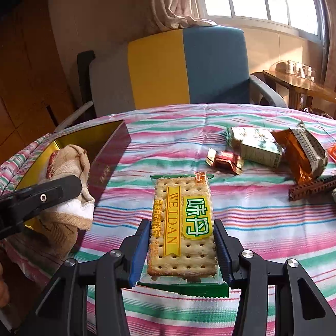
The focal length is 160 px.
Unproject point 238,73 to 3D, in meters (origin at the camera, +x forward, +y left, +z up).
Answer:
(0.754, -0.395, 0.572)

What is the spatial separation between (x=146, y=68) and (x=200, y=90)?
37.4 cm

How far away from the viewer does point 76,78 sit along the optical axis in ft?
4.08

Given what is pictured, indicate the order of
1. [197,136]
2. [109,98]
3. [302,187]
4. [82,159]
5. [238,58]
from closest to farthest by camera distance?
1. [82,159]
2. [302,187]
3. [197,136]
4. [238,58]
5. [109,98]

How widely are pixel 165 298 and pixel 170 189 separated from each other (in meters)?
0.11

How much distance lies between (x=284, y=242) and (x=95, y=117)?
4.504 ft

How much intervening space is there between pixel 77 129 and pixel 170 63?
665 millimetres

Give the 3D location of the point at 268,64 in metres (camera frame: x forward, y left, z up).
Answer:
(0.874, -0.755, 0.849)

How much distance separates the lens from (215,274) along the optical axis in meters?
0.08

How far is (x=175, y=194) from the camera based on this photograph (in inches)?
5.07

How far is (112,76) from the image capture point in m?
0.95

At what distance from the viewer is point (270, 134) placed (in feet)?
0.85

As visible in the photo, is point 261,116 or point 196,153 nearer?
point 196,153

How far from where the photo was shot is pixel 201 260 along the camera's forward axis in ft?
0.29

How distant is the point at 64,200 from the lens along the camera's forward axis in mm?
104

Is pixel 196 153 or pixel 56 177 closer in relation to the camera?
pixel 56 177

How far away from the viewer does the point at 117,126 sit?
34.1 cm
